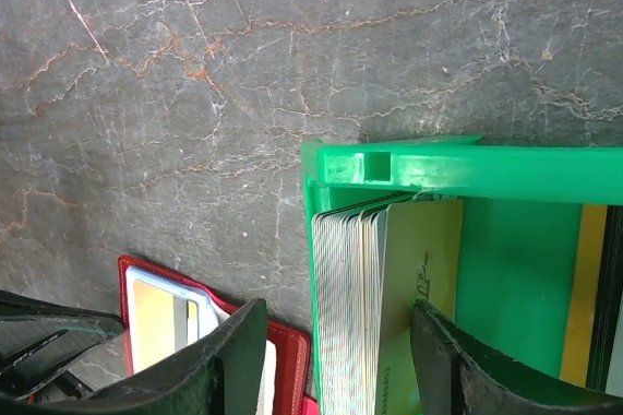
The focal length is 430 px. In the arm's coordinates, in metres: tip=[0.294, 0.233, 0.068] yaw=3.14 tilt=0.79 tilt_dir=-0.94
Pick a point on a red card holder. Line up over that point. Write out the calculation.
Red card holder: at (292, 344)
Spot straight below the gripper: (336, 308)
Error right in the image ≈ -0.062 m
Error up in the image ≈ -0.054 m
Image right, in the arm's axes = (cos(yaw), sin(yaw)) = (cos(3.14), sin(3.14)) = (-1.000, 0.002)
Image up, in the arm's axes = (-sin(yaw), cos(yaw)) = (-0.002, -1.000)
Move = error right × image right + error up × image up = -0.062 × (-1.000, 0.002) + (-0.054) × (-0.002, -1.000) = (0.062, 0.054) m
Target = tip + move = (0.294, 0.233) + (0.062, 0.054) = (0.356, 0.287) m
Length of the move = √(0.062² + 0.054²) = 0.082 m
Lined up before moving (within 0.02 m)? 0.082 ≥ 0.02, so no
